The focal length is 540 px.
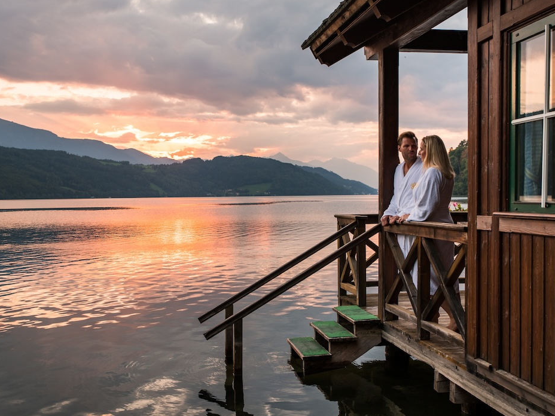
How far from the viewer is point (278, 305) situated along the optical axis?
13834 millimetres

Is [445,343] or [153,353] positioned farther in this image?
[153,353]

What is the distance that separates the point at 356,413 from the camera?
6817 millimetres

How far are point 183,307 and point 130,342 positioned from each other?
11.1 feet

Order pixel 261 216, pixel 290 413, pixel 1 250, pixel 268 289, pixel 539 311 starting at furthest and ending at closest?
pixel 261 216 → pixel 1 250 → pixel 268 289 → pixel 290 413 → pixel 539 311

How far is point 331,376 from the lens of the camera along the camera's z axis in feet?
27.1

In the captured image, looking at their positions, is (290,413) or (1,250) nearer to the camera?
(290,413)

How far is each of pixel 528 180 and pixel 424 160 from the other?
6.20 feet

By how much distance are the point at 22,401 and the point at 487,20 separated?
718 cm

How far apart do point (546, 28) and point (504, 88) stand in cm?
60

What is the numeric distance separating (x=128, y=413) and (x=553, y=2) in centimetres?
625

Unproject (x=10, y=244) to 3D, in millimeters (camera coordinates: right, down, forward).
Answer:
(-15999, 2169, 32188)

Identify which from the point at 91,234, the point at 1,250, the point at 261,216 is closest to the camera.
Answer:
the point at 1,250

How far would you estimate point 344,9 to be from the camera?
6362mm

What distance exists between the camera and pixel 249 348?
9.95m

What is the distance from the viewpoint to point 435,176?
5.86m

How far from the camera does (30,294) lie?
15.6 m

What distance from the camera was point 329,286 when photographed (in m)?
16.8

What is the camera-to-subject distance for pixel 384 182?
7202 mm

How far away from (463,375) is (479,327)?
577 mm

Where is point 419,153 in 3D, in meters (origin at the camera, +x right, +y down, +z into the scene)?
(1.71, -0.66, 6.60)

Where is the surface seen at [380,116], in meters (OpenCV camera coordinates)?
(1.33, -1.19, 7.08)

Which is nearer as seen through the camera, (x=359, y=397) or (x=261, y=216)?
(x=359, y=397)
